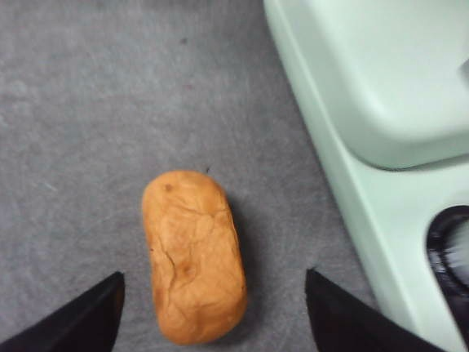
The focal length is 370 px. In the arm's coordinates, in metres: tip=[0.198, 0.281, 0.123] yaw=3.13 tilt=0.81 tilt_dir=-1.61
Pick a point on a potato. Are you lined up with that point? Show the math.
Potato: pixel (197, 274)
Spot straight below the gripper: (212, 305)
Error right in the picture ≈ -0.007 m
Error up in the picture ≈ 0.014 m
Picture right, in the arm's axes = (cos(yaw), sin(yaw)) = (cos(3.13), sin(3.13)) = (-1.000, 0.012)
Picture up, in the arm's axes = (-sin(yaw), cos(yaw)) = (-0.012, -1.000)
Move = error right × picture right + error up × picture up = -0.007 × (-1.000, 0.012) + 0.014 × (-0.012, -1.000) = (0.007, -0.014) m
Goal = tip + move = (0.198, 0.281) + (0.007, -0.014) = (0.205, 0.267) m
Length of the move = √(0.007² + (-0.014)²) = 0.016 m
Lined up (within 0.02 m)? 0.016 < 0.02, so yes
